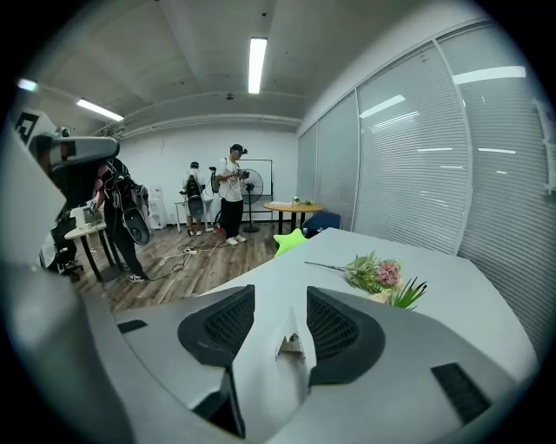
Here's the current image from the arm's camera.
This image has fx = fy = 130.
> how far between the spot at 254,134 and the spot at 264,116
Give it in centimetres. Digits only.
61
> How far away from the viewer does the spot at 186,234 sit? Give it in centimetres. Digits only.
268
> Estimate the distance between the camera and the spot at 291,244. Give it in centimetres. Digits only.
103
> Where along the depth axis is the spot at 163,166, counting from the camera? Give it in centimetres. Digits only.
277
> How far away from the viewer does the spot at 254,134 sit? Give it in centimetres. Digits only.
300
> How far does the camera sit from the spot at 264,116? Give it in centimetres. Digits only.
249
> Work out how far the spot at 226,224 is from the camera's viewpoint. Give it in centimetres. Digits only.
231
